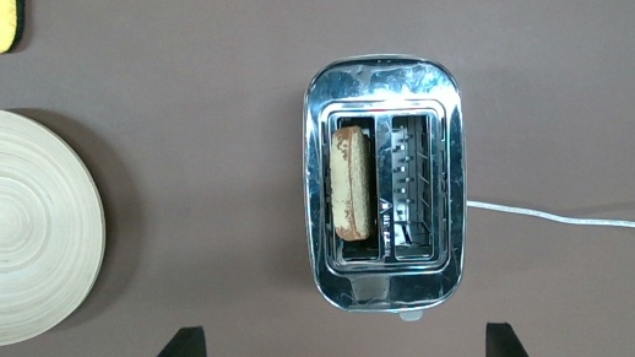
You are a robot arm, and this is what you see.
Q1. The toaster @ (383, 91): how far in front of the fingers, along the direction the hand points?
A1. 29.0 cm

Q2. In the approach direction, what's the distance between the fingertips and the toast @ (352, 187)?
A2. 28.4 cm

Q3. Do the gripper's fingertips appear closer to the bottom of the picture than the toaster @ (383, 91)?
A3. yes

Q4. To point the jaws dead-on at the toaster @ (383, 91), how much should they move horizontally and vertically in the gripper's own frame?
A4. 1.8 cm right; 9.1 cm up

